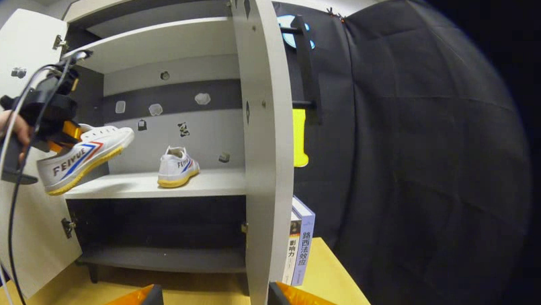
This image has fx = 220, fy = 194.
How far off is the cabinet at <157, 44> from whoever took this picture? No need to be exact.
19 in
How do the spot at pixel <302, 87> and the spot at pixel <146, 148> compare, which is closer to the camera?
the spot at pixel <146, 148>
What's the depth of the spot at pixel <98, 87> in this frame? No need to be exact.
21 in
What's the camera-distance offset of the spot at pixel <205, 196> beyond the spot at pixel <147, 267>? No need to be exact.
12 in
For this image, is the spot at pixel <311, 248> less than 60 in away from the camera? Write 1 for yes and 0 for no.
1
